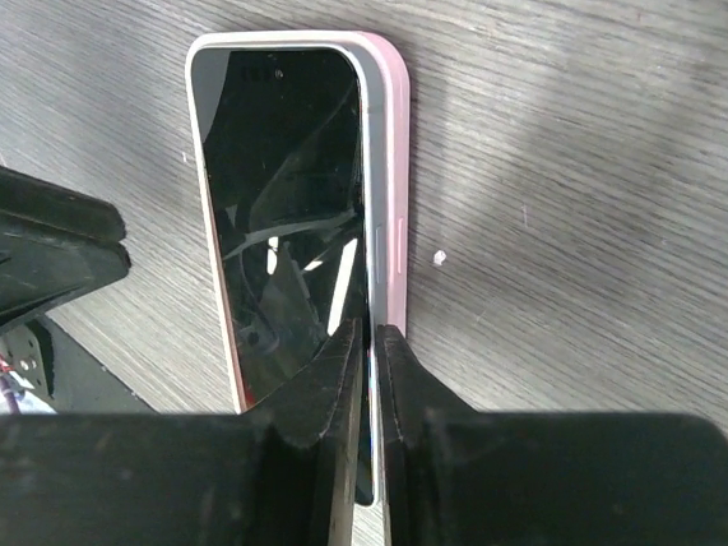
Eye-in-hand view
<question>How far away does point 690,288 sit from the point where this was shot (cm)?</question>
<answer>11.3 centimeters</answer>
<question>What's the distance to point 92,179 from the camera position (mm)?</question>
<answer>245 millimeters</answer>
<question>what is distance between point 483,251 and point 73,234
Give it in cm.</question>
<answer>13.6 centimeters</answer>
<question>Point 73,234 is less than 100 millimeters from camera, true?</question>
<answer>no</answer>
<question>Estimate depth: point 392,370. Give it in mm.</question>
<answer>103 millimeters</answer>
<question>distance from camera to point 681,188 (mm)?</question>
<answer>107 millimeters</answer>
